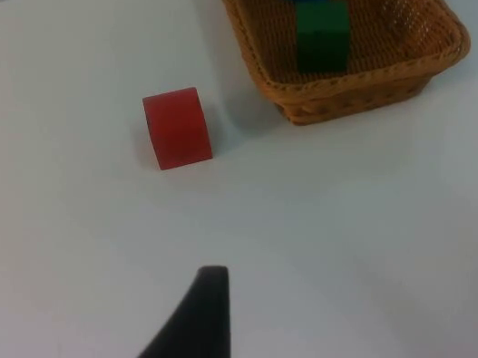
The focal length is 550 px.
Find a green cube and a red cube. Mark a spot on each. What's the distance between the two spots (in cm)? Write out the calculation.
Green cube: at (324, 32), depth ≈ 51.6 cm
Red cube: at (174, 115), depth ≈ 48.1 cm
Difference across the image ≈ 15.6 cm
Depth difference = 51.6 − 48.1 = 3.5 cm
Straight-line distance = √(difference across the image² + depth difference²) = √(15.6² + 3.5²) = 16.0 cm
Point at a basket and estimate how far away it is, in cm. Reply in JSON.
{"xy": [408, 36], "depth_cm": 56.2}
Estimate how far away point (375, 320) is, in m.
0.404
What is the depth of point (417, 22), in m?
0.548
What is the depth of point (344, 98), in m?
0.491
